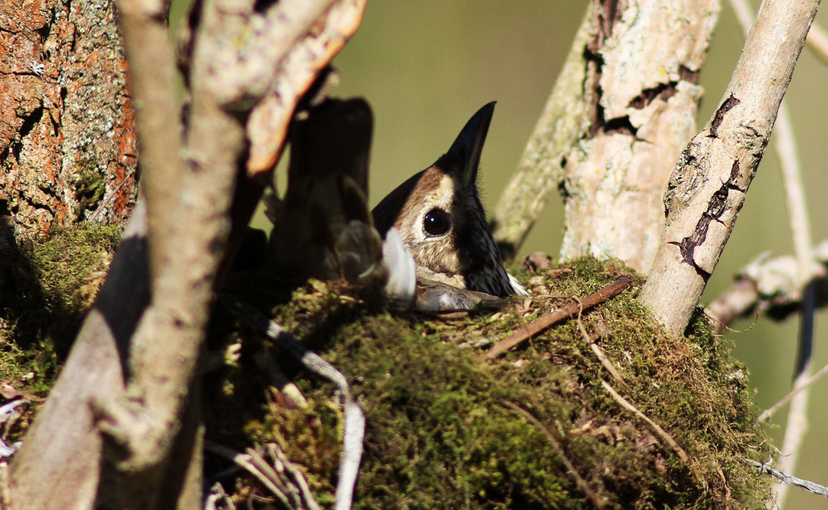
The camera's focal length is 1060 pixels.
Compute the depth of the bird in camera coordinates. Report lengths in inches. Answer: 12.5 inches.
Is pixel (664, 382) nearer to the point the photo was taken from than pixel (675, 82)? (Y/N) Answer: Y.
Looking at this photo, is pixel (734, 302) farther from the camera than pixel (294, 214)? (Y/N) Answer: Y.
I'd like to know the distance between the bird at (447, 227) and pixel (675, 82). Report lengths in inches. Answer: 3.1 inches.
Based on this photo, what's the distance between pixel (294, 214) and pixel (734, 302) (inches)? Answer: 6.9 inches.
